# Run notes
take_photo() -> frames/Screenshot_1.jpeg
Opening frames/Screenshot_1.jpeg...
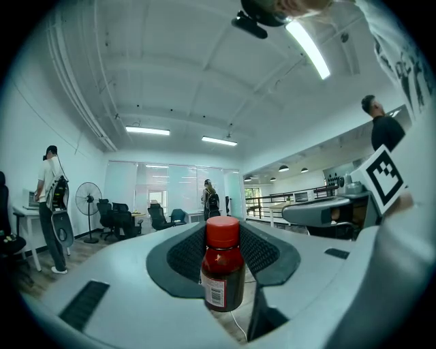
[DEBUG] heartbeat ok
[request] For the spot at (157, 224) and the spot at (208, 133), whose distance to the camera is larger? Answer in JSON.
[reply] {"result": "spot at (208, 133)"}
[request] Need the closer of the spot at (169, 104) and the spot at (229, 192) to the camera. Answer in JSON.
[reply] {"result": "spot at (169, 104)"}
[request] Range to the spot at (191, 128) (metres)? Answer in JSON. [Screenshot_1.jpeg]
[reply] {"result_m": 3.52}
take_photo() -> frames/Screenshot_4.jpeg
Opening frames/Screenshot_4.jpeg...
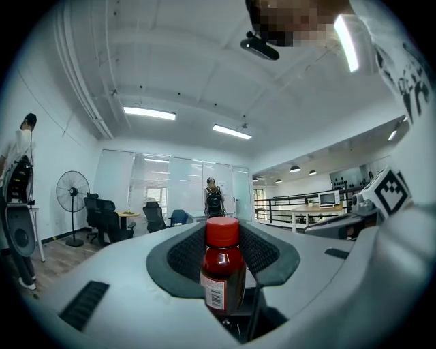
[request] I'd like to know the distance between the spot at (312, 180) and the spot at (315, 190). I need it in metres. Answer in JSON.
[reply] {"result_m": 0.54}
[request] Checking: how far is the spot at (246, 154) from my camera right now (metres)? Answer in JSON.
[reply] {"result_m": 4.43}
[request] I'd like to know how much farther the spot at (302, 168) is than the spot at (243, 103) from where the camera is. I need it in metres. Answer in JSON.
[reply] {"result_m": 2.24}
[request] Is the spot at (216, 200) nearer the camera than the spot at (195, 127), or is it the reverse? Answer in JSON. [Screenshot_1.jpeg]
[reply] {"result": "spot at (216, 200)"}
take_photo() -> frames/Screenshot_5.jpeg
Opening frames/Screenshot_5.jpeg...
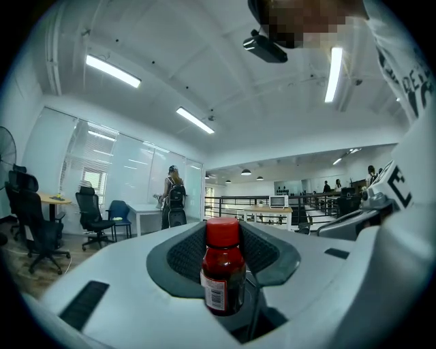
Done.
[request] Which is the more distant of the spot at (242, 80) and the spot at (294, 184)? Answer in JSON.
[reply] {"result": "spot at (294, 184)"}
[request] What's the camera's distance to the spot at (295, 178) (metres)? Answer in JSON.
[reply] {"result_m": 4.62}
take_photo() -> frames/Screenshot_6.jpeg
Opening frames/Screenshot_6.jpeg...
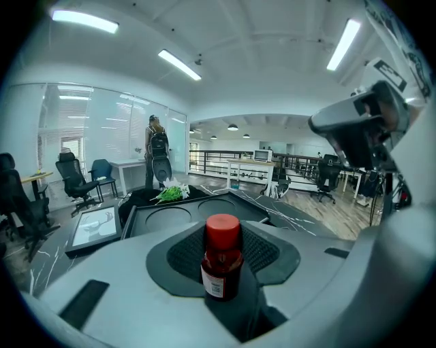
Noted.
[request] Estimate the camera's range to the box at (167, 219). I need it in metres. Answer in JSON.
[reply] {"result_m": 0.17}
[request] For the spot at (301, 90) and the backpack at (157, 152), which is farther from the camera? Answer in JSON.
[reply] {"result": "spot at (301, 90)"}
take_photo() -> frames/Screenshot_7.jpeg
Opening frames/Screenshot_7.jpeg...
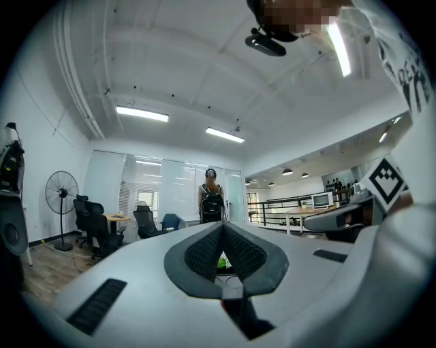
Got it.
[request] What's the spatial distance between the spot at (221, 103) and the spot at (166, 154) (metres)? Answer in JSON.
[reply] {"result_m": 2.24}
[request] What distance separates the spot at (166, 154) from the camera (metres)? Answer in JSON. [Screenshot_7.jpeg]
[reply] {"result_m": 2.93}
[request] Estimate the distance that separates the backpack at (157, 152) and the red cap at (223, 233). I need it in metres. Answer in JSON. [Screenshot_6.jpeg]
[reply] {"result_m": 1.73}
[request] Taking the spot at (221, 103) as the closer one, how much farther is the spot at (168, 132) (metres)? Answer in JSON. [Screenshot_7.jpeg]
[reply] {"result_m": 0.44}
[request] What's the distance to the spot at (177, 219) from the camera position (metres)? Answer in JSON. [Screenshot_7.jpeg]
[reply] {"result_m": 2.45}
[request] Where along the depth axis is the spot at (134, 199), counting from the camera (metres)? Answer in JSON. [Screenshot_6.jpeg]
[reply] {"result_m": 0.30}
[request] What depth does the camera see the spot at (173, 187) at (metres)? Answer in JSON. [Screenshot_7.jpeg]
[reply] {"result_m": 2.81}
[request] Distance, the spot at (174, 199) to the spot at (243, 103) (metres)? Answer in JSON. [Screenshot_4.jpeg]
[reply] {"result_m": 3.49}
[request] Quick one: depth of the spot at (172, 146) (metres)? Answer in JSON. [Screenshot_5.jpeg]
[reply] {"result_m": 3.09}
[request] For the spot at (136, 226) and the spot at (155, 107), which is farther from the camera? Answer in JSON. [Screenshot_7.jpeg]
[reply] {"result": "spot at (155, 107)"}
